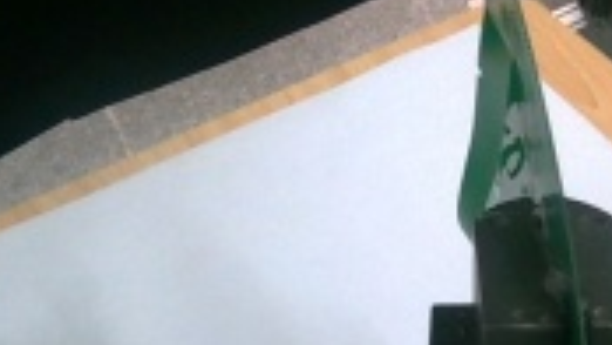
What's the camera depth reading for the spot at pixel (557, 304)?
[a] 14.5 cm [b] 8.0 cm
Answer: b
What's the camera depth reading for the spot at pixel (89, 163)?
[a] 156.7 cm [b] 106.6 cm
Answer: a
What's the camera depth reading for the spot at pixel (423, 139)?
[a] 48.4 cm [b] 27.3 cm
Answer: a
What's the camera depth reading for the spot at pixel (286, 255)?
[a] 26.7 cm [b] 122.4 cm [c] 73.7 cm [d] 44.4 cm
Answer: d
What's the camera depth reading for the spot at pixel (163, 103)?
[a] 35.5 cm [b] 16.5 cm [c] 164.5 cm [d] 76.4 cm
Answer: c
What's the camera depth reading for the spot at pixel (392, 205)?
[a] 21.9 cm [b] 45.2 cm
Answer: b
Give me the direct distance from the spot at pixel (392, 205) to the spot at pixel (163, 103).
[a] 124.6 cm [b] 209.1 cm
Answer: a
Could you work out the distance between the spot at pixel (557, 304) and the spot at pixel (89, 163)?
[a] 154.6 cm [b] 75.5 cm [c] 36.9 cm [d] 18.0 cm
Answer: a
